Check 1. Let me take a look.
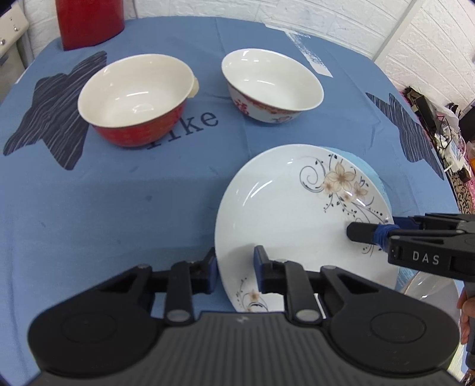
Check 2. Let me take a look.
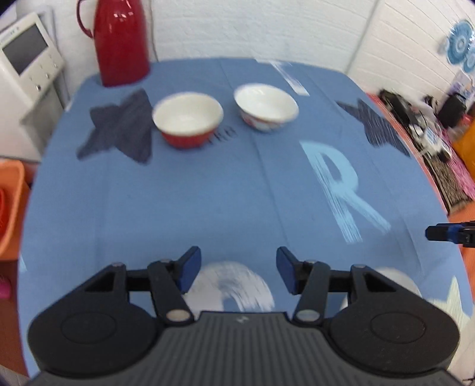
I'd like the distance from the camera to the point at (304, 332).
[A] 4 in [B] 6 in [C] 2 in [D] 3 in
C
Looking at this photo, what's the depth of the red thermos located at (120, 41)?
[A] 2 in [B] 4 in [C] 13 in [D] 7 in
C
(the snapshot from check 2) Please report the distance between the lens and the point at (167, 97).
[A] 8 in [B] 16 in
B
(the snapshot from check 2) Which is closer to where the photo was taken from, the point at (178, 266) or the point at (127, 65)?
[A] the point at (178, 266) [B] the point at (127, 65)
A
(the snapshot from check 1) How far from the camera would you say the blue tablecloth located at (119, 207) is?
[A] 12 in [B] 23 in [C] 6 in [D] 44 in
C
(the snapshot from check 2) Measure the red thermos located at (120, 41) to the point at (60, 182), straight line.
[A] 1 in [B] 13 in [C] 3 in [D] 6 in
B
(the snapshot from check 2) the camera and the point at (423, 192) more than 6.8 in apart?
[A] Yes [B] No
A
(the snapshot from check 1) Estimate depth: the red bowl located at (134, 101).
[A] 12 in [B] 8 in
B
